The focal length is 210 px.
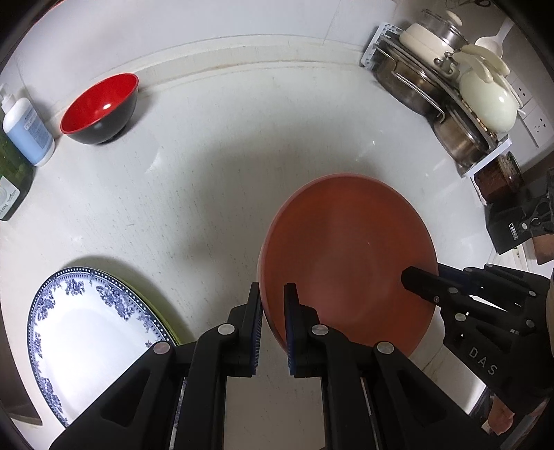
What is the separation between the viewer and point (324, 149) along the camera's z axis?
245 millimetres

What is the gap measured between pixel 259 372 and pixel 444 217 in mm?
330

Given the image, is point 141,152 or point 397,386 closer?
point 397,386

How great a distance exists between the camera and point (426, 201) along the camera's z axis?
257 mm

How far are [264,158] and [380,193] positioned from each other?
13.6 cm

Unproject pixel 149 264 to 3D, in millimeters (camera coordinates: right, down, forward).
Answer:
(-112, 26, 165)

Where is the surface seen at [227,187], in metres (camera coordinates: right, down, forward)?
(-0.046, -0.047, 0.203)

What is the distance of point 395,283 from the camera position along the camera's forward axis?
136 mm

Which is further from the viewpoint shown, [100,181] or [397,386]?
[100,181]

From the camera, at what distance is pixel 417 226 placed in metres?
0.124

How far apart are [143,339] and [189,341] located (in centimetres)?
4.0

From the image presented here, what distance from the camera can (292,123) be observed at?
25.2 centimetres

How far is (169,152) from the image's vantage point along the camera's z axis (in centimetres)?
20.6

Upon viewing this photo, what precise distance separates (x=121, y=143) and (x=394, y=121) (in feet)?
1.467

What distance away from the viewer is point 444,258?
0.755ft

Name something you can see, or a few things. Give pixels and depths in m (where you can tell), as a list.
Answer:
- blue soap bottle (26, 128)
- orange-brown plate (345, 256): 0.146 m
- blue-and-white patterned plate (86, 333)
- black box (511, 221)
- cream pot (488, 102)
- red-and-black bowl (99, 107)

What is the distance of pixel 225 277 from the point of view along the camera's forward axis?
0.575ft

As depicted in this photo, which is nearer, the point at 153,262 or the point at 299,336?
the point at 299,336
